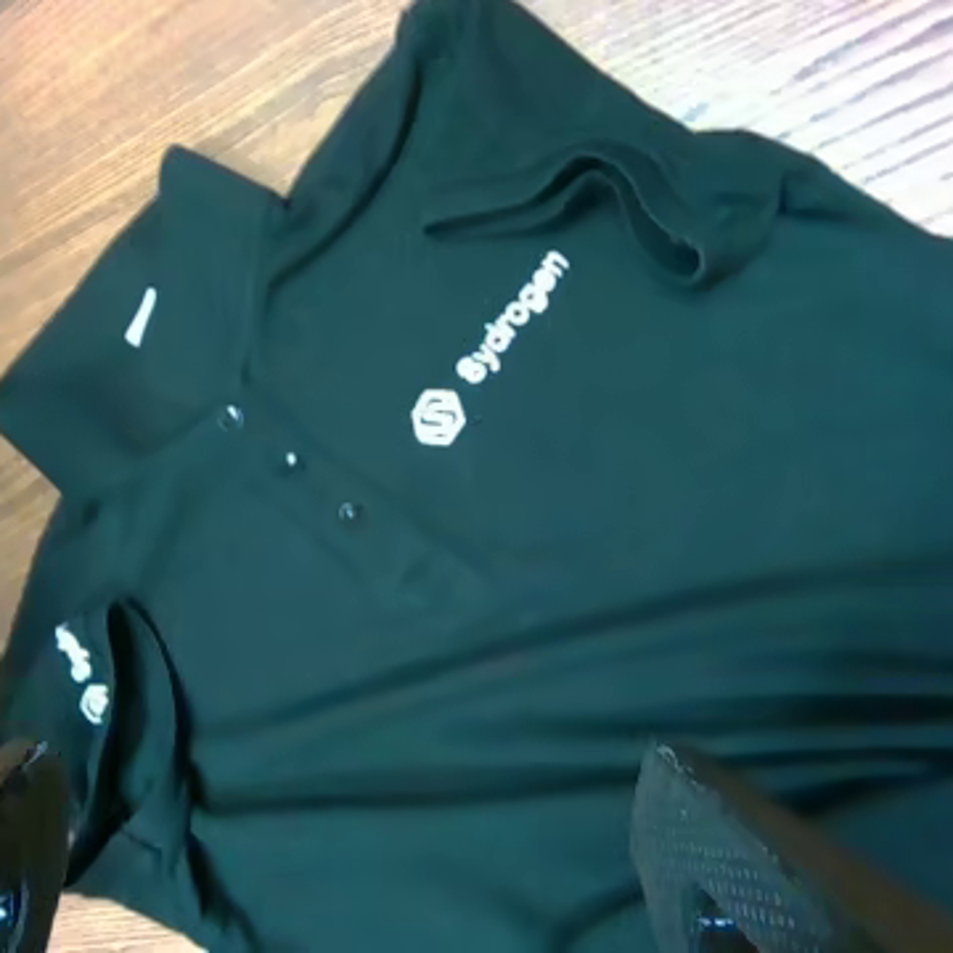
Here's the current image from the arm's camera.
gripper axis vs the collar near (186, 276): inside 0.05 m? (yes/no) No
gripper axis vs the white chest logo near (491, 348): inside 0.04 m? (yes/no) No
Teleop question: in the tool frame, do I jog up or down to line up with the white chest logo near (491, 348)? It's down in the gripper's frame.
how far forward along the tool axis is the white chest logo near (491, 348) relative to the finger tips Around 28.3 cm to go.
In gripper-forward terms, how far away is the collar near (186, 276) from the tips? 36.6 cm more.
